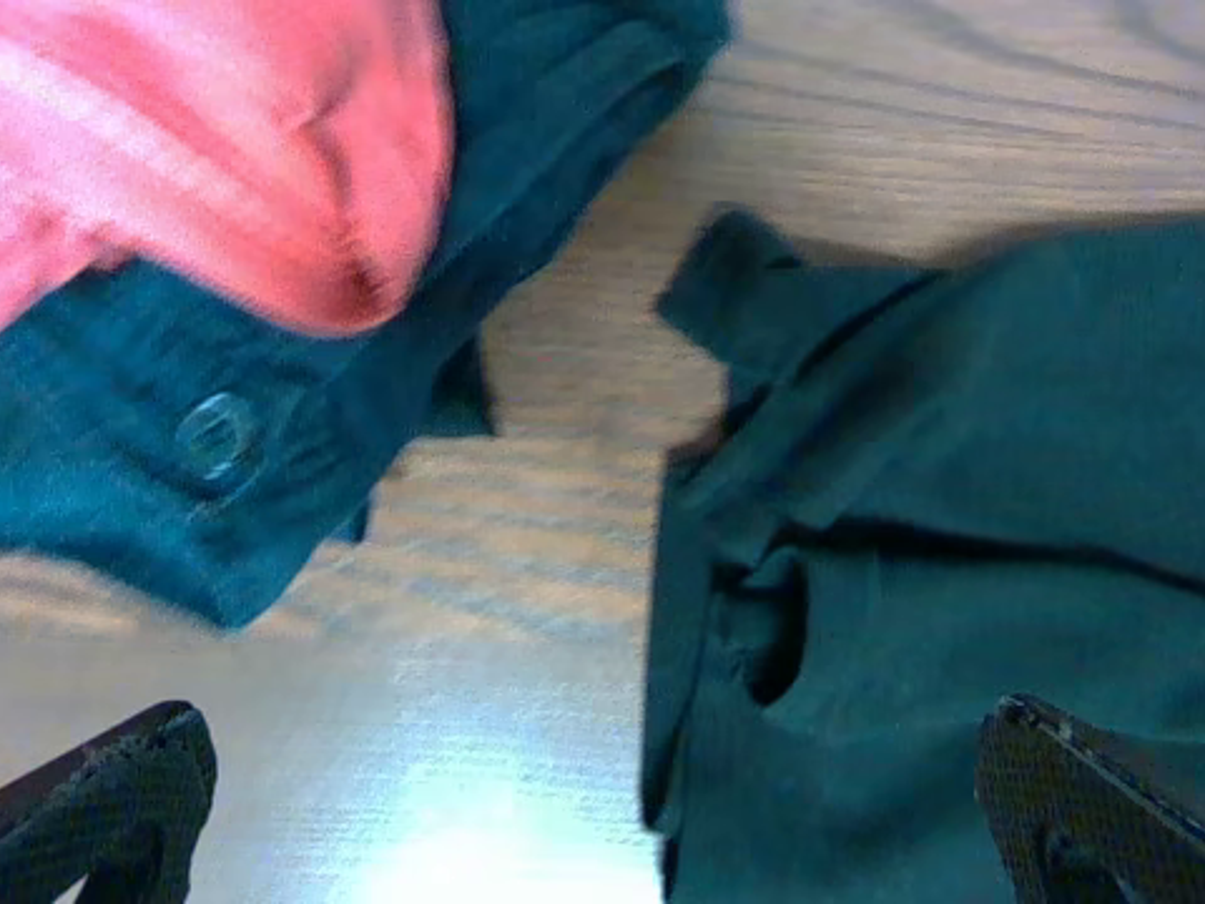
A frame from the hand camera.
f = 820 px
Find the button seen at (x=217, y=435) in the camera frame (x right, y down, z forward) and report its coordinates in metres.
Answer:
-0.087, -0.004, 0.184
